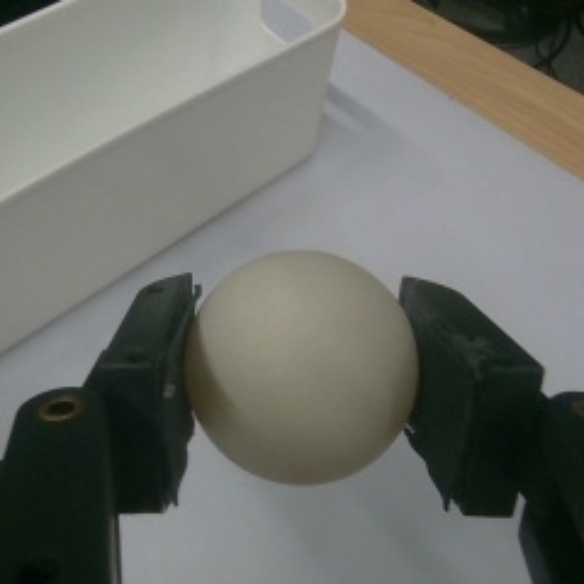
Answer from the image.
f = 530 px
The cream-white ball less wide than 8 cm?
Yes.
Which is nearer to us in this shot, the cream-white ball or the bin?
The cream-white ball.
